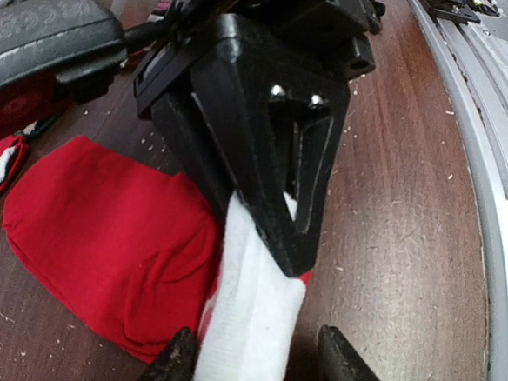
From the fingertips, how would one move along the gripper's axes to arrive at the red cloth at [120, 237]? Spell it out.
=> left by seven centimetres, then up by one centimetre, then forward by four centimetres
